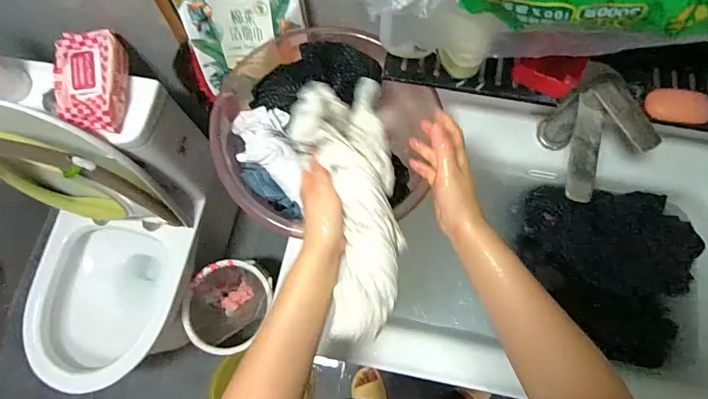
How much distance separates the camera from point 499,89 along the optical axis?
1.927ft

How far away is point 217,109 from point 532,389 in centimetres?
52.6

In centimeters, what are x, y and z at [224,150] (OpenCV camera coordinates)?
(-18.7, -7.1, 58.7)

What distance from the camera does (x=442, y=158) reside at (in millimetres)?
421

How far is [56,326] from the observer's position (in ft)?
3.537

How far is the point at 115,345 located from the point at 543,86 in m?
1.246

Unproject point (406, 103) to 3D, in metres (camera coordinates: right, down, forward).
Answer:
(0.087, -0.158, 0.671)

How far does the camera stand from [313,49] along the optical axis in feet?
1.939

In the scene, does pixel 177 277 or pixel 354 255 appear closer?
pixel 354 255

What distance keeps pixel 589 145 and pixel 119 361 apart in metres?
1.104

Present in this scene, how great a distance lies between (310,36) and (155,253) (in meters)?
0.863

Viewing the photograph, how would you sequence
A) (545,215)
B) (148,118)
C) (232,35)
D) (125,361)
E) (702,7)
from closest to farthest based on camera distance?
(702,7) → (232,35) → (545,215) → (148,118) → (125,361)

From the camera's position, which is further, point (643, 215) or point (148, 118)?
point (148, 118)

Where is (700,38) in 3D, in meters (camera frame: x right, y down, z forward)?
(0.306, -0.142, 0.360)

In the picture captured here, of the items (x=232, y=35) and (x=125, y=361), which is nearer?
(x=232, y=35)

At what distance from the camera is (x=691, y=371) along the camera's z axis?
63.9cm

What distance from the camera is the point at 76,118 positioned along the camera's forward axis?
747mm

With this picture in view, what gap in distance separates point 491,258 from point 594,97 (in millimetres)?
310

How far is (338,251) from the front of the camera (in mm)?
429

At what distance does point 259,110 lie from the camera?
1.953ft

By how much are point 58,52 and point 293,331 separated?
738mm

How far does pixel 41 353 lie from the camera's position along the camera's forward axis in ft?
3.237

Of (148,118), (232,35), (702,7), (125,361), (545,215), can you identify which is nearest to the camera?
(702,7)
